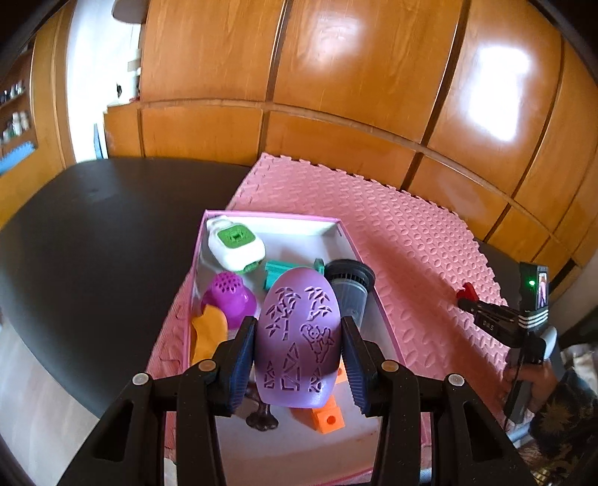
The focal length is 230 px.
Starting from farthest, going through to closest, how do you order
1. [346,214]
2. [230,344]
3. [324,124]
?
[324,124], [346,214], [230,344]

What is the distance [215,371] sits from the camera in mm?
70

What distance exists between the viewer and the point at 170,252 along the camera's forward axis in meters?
0.28

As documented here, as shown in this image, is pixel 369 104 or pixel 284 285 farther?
pixel 369 104

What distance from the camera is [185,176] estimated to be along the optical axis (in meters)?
0.45

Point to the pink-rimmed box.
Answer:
(353,254)

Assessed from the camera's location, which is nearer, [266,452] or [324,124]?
[266,452]

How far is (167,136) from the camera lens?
1.629 ft

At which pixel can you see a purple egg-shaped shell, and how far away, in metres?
(297,338), 0.098 metres

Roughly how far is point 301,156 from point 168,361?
51.2 cm

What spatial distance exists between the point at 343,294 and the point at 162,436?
0.19 meters

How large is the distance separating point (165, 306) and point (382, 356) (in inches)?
8.95

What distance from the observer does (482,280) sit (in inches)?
14.46

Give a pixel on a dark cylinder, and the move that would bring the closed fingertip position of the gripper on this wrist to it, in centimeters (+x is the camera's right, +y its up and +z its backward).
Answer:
(350,288), offset (5.0, 0.9, -8.4)

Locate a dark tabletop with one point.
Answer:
(93,232)

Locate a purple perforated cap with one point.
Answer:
(227, 295)

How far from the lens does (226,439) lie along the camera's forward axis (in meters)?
0.14

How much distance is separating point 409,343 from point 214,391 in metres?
0.25

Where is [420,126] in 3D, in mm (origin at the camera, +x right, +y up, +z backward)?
(291, 318, -419)

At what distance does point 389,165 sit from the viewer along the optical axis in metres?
0.51

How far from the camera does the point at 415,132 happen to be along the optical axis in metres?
0.43

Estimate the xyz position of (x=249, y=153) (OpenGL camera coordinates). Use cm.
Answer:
(-12.3, 27.3, -53.1)
